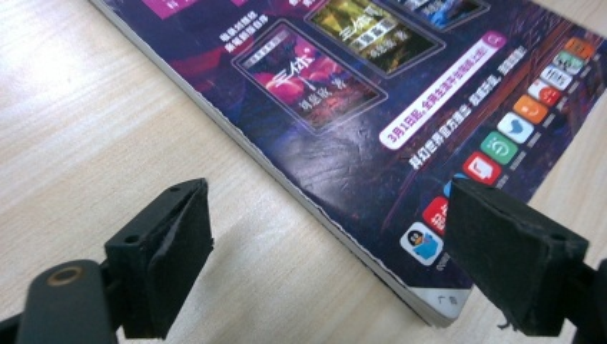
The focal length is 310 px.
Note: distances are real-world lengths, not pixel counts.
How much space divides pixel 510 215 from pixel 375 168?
0.195 feet

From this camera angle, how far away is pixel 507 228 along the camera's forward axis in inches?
2.68

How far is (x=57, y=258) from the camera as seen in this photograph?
0.357 feet

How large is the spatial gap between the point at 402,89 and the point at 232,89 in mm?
78

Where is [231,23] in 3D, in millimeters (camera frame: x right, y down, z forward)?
(-37, -76, 158)

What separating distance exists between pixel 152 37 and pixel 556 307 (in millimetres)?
177

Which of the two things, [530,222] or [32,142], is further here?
[32,142]

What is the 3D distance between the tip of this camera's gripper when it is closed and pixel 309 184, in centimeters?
1.0

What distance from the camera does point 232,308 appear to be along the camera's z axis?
105 mm

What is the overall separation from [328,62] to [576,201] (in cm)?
12.4

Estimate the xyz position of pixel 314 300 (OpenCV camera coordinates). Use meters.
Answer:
(0.004, 0.044, 0.107)

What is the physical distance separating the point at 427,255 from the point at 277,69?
102 millimetres

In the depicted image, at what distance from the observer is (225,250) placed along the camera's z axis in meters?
0.113

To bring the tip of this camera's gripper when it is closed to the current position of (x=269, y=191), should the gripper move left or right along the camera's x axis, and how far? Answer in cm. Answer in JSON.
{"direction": "left", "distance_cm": 2.3}

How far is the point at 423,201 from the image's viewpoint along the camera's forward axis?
0.392 feet

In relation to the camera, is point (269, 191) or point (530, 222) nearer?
point (530, 222)

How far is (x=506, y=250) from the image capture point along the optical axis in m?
0.069

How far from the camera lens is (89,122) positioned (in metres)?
0.135

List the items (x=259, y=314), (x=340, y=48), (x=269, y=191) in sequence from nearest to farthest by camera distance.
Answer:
(x=259, y=314), (x=269, y=191), (x=340, y=48)

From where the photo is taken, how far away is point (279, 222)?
4.69 inches

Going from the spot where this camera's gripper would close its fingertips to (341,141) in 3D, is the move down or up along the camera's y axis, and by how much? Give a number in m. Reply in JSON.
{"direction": "up", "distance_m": 0.020}

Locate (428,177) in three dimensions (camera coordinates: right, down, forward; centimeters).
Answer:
(5.0, 0.2, 12.4)

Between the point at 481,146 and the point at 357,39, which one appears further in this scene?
the point at 357,39

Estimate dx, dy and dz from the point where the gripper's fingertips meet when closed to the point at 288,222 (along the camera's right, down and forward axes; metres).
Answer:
(-0.015, 0.012, 0.006)

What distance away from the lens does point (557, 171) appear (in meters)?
0.136

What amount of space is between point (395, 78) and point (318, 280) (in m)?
0.099

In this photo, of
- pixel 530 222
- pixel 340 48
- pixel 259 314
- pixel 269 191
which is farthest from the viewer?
pixel 340 48
